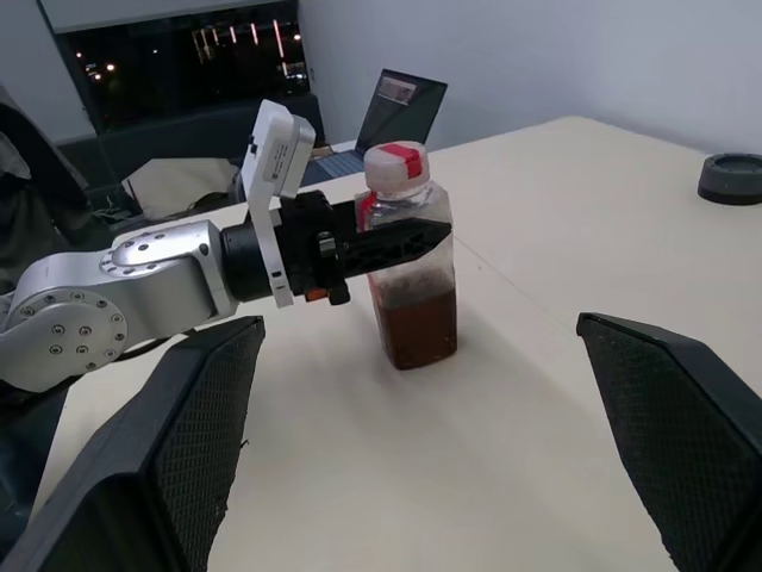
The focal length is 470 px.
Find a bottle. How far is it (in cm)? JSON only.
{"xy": [413, 292], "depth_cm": 32.8}
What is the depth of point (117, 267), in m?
0.255
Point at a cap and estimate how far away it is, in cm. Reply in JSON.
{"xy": [395, 166], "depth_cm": 27.8}
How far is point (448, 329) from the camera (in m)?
0.355
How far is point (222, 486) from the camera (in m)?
0.074
